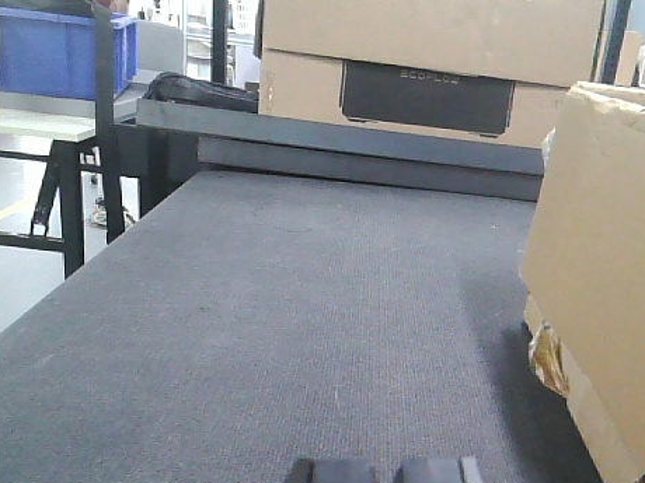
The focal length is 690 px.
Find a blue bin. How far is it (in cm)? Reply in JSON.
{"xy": [44, 48], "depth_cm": 131.4}
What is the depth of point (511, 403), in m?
0.453
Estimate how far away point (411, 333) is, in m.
0.539
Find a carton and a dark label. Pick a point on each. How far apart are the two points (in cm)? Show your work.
Carton: pixel (642, 252), depth ≈ 34.6 cm
Dark label: pixel (426, 100), depth ≈ 96.6 cm
Difference in the image plane ≈ 26.7 cm
Depth difference = 96.6 - 34.6 = 62.0 cm
Straight-line distance = √(difference in the image plane² + depth difference²) = √(26.7² + 62.0²) = 67.5 cm
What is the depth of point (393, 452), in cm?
39.0
